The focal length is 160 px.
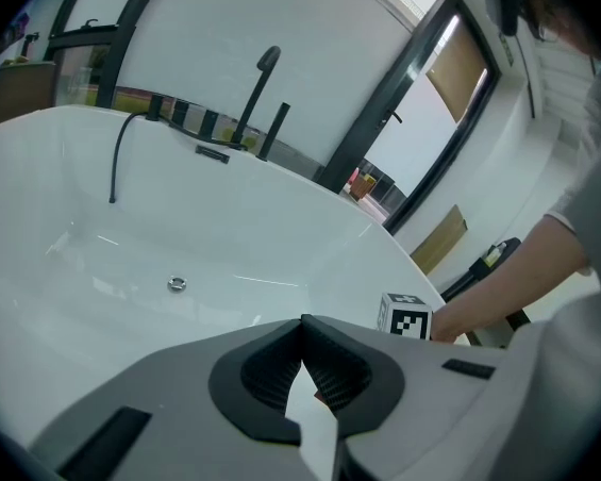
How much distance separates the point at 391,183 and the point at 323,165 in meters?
0.655

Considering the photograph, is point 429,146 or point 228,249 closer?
point 228,249

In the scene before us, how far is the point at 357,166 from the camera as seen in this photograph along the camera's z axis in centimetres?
102.6

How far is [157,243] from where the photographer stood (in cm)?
45.9

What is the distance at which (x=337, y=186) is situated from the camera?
1.098 m

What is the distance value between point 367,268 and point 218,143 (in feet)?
2.149

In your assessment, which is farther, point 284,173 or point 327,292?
point 327,292

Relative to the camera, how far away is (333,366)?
0.073 meters

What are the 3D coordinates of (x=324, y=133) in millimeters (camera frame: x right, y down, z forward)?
(154, -668, 889)

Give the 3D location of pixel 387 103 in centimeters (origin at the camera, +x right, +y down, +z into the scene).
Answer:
(55.1, -86.0, 75.3)

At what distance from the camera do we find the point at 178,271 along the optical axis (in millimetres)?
488

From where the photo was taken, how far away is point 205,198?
0.451 m

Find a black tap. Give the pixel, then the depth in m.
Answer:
(257, 94), 0.369 m

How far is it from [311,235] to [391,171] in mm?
997

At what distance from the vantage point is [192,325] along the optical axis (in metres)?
0.401

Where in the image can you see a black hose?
[116, 153]

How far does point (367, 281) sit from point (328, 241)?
0.733 ft

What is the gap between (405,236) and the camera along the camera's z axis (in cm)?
135.1

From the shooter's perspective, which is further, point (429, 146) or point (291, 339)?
point (429, 146)
